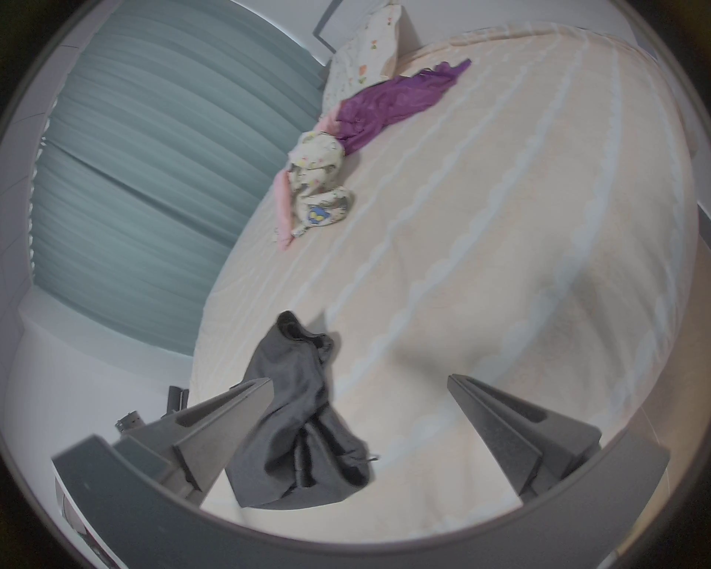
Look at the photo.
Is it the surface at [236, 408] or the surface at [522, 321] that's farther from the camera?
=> the surface at [522, 321]
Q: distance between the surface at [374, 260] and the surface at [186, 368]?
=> 2.837m
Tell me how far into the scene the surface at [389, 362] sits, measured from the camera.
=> 0.151m
